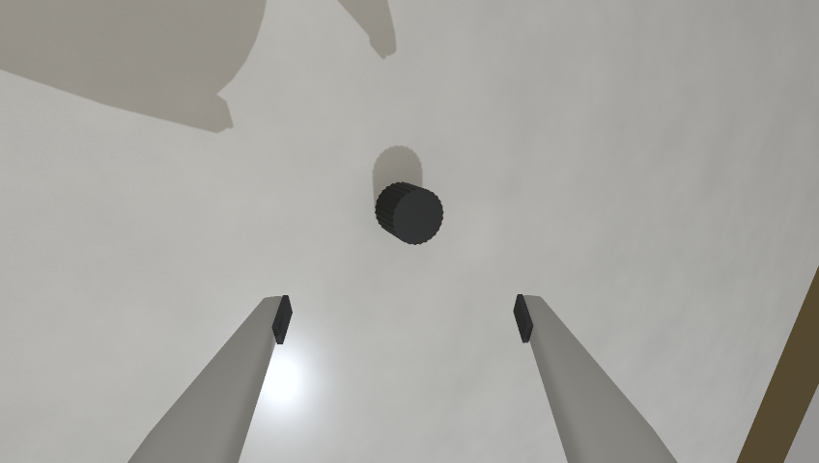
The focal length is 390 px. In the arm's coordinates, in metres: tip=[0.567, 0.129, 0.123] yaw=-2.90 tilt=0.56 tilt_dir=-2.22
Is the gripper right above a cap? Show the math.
Cap: at (409, 212)
Spot straight below the gripper: (331, 234)
Offset right in the image ≈ 0.035 m
Offset up in the image ≈ 0.014 m
Image right, in the arm's axes = (cos(yaw), sin(yaw)) = (cos(-2.90), sin(-2.90)) = (-0.971, -0.239)
Image up, in the arm's axes = (-sin(yaw), cos(yaw)) = (0.239, -0.971)
Move = offset right * image right + offset up * image up = 0.035 * (-0.971, -0.239) + 0.014 * (0.239, -0.971) = (-0.031, -0.022) m
New position = tip + move = (0.567, 0.129) + (-0.031, -0.022) = (0.536, 0.107) m
Distance to move = sqrt((-0.031)^2 + (-0.022)^2) = 0.038 m
Lined up (within 0.02 m)? 0.038 >= 0.02, so no
